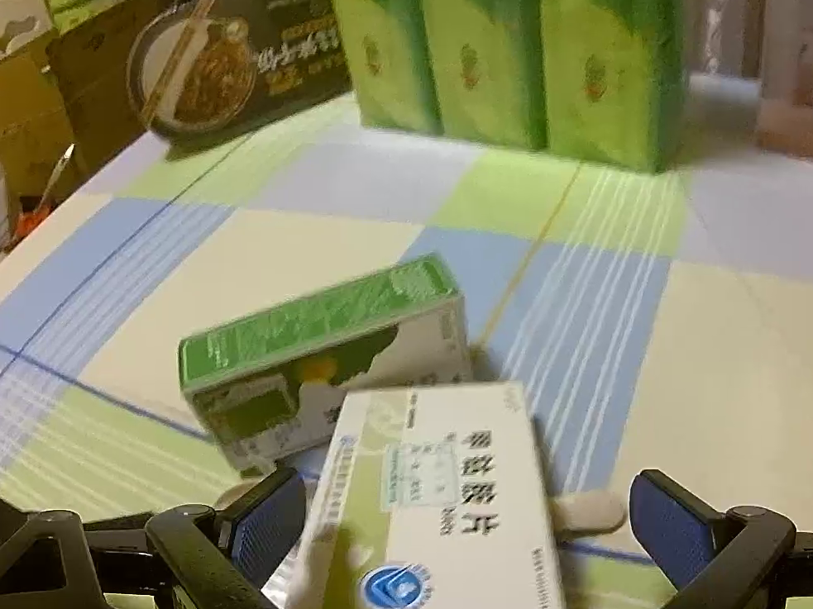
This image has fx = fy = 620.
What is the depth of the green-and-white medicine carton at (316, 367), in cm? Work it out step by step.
Actual size ~ 11.1 cm
Edges: (193, 411), (463, 317)
Size in the image = sqrt((463 - 193)**2 + (411 - 317)**2) = 286 px
Depth = focal length * actual size / size in the image = 620 * 11.1 / 286 = 24.1 cm
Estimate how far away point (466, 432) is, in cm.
21.0
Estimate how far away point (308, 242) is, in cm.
36.6
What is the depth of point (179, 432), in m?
0.270
